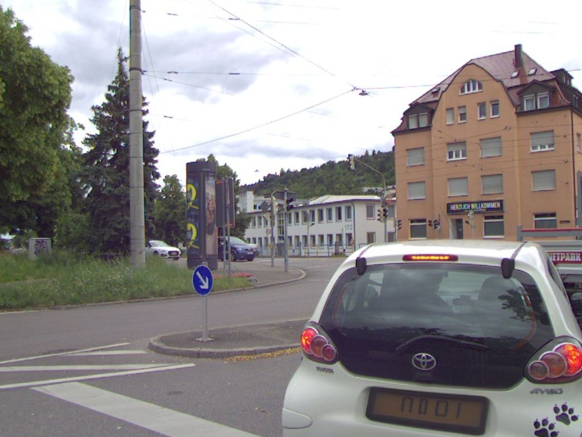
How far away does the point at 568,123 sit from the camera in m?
51.5

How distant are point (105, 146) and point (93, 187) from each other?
8.15 feet

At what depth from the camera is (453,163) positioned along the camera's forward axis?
55419mm

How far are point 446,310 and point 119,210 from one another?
2817 cm

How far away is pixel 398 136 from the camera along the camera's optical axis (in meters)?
58.9

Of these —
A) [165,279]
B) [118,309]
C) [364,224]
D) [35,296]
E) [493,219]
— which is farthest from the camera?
[364,224]

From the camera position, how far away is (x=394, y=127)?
58965 mm

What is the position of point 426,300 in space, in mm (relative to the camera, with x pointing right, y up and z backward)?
(909, -539, -4090)

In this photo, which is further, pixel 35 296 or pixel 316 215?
pixel 316 215

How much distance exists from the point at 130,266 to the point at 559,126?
43610 millimetres

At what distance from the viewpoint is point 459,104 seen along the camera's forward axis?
55.5 metres

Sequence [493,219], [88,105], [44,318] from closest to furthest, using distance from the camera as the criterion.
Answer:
[44,318], [88,105], [493,219]

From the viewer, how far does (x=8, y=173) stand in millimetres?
18070

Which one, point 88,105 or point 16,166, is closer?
point 16,166

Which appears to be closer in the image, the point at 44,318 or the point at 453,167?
the point at 44,318

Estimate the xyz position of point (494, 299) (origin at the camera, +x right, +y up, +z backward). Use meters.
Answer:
(1.03, -0.40, -3.11)

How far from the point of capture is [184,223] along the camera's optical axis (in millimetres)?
26440

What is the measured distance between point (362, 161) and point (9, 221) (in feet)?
72.0

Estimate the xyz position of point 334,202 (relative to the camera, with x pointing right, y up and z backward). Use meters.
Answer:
(5.48, 1.95, -76.15)

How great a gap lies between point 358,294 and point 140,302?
36.0 ft

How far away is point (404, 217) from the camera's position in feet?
192

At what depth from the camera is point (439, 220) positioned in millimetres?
56170

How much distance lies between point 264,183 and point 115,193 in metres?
8.66
